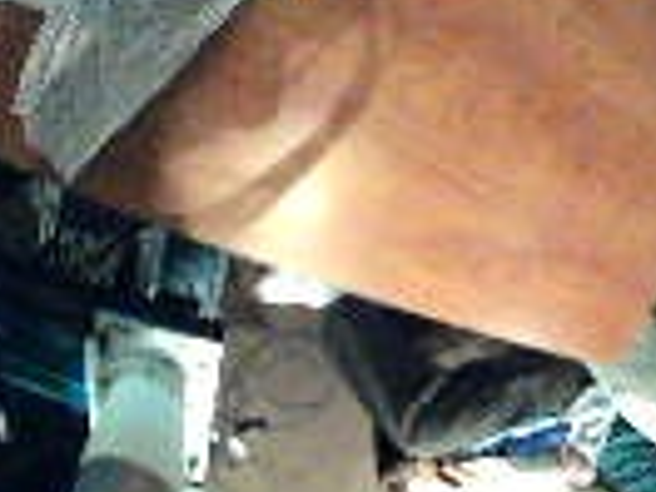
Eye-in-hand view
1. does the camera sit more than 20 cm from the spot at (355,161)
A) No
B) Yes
B)
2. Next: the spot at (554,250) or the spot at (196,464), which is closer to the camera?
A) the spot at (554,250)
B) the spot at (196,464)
A)
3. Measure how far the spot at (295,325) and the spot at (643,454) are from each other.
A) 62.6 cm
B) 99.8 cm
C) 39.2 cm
B)
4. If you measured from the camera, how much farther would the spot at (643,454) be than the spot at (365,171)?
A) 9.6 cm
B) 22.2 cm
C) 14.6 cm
B)
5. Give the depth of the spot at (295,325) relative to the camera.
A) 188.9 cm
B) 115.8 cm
B)
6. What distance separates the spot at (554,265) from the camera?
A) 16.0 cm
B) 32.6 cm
B)
